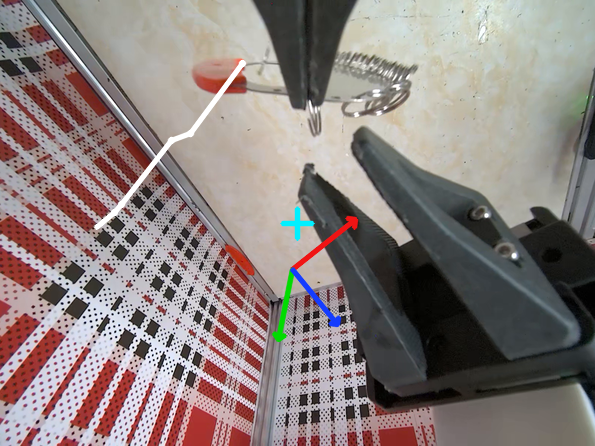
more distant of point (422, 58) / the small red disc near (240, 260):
The small red disc near (240, 260).
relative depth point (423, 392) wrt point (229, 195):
-45 centimeters.
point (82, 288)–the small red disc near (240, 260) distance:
35 centimeters.
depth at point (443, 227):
7 centimeters.
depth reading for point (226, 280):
65 centimeters.
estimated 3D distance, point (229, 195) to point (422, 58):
42 centimeters.
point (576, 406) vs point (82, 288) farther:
Point (82, 288).
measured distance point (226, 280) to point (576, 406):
64 centimeters.
